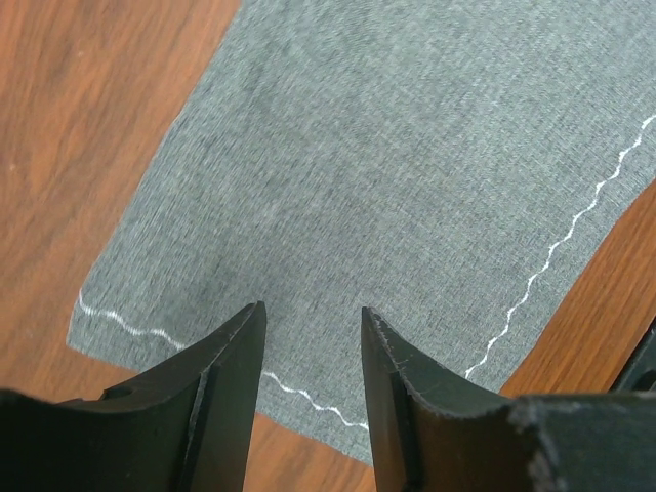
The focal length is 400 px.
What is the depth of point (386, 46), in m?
0.21
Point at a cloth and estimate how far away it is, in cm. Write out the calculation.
Position in the image: (424, 161)
Opposite edges: (198, 84), (568, 289)
Apparent size = √((568 − 198)² + (289 − 84)²) = 423 px
Actual size ≈ 24.6 cm
Depth = focal length × actual size ÷ apparent size = 400 × 24.6 ÷ 423 = 23.3 cm
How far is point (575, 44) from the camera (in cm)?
22.3
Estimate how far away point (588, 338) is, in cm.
25.9
